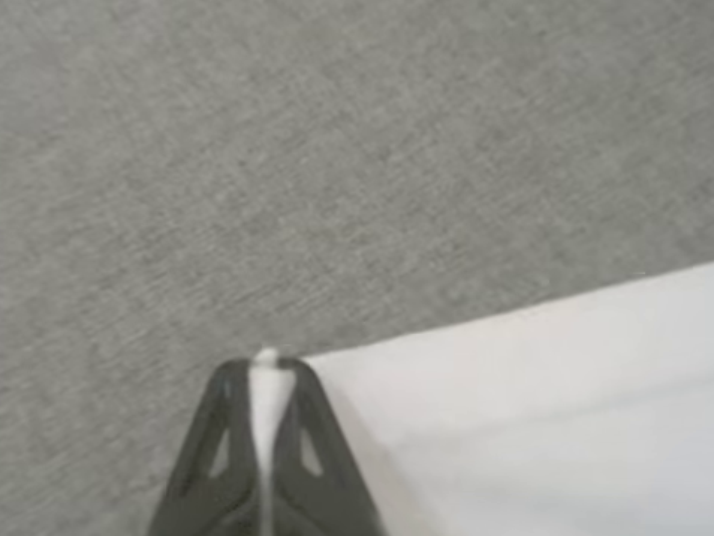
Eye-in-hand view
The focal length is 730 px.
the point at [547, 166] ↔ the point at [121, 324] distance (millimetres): 74
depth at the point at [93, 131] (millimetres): 127
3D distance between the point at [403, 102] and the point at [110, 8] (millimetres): 60
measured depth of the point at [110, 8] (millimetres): 140
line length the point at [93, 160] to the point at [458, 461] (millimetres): 78
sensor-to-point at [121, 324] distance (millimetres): 113
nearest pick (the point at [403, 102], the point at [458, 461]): point at [458, 461]
